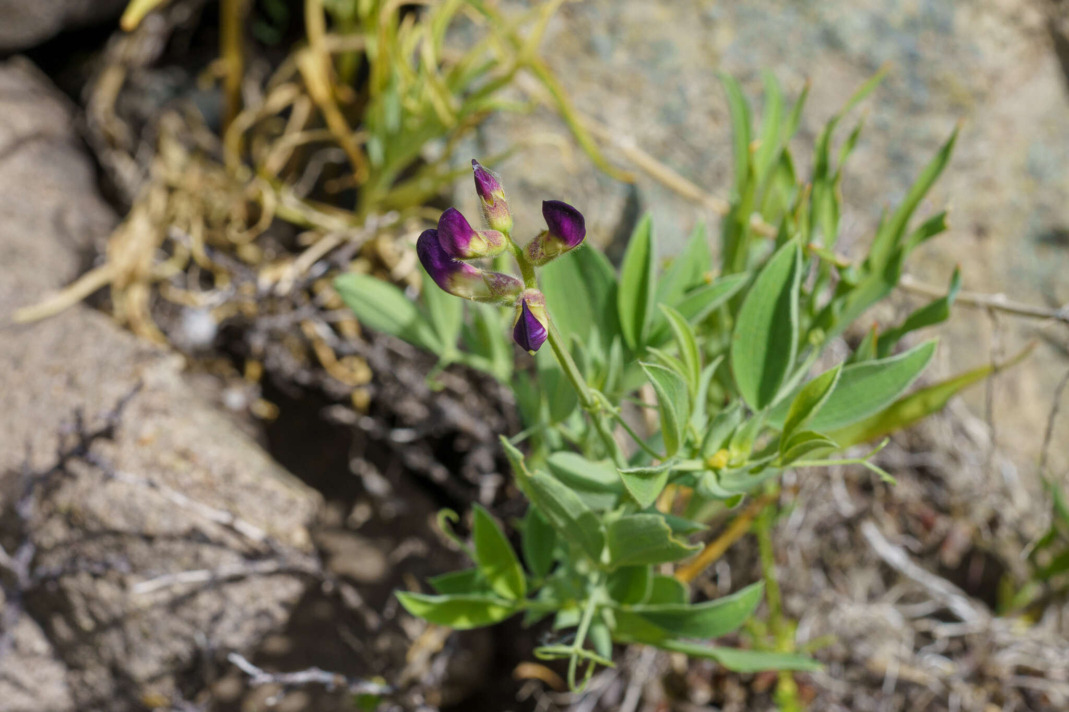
Question: Seen from the camera, which is farther off, the green stem at (582, 635) or the purple flower bud at (464, 273)?
Answer: The green stem.

Question: how far away is the spot at pixel (570, 431) from the camera in this shot
In m, please.
Answer: About 0.248 metres.

Question: If you stretched a string from the plant stem at (586, 397) straight to the purple flower bud at (464, 273), how long would it be in m?
Answer: About 0.038 metres.

